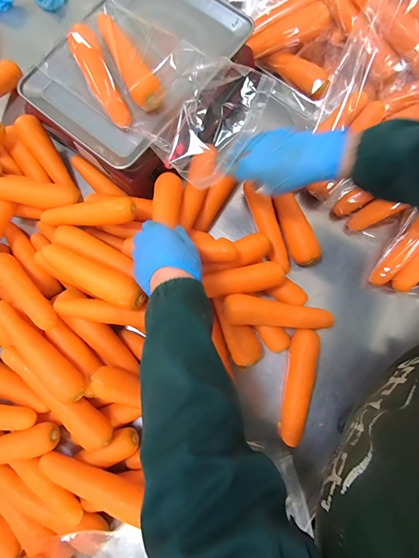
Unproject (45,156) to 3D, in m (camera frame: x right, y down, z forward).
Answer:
(-0.290, -0.216, 0.541)

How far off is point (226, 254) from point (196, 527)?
30.4 cm

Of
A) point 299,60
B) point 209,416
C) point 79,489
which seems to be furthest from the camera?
point 299,60

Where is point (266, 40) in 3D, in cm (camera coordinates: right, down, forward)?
(10.5, -43.9, 56.2)

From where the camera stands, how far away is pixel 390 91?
1.657ft

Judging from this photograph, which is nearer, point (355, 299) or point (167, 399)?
point (167, 399)

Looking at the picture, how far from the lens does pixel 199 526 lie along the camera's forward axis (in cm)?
21.5

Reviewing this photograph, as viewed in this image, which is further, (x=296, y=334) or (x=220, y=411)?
(x=296, y=334)

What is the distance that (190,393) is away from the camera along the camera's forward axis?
10.76 inches

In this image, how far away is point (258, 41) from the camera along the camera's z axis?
22.26 inches

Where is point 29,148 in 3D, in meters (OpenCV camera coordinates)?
(-0.320, -0.233, 0.544)

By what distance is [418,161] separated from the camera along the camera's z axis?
0.980 ft

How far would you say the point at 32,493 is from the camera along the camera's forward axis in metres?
0.43

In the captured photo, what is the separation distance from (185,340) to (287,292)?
235 millimetres

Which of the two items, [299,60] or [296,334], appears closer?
[296,334]

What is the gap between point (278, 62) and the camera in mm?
559

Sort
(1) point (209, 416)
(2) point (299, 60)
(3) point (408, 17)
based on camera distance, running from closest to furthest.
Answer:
1. (1) point (209, 416)
2. (3) point (408, 17)
3. (2) point (299, 60)

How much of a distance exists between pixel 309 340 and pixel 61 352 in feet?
1.20

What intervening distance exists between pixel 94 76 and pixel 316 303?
50.6 cm

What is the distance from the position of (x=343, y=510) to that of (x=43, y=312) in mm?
403

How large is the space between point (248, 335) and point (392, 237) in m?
0.30

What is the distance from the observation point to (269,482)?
0.26 meters

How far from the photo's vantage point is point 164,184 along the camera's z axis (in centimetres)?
48.2
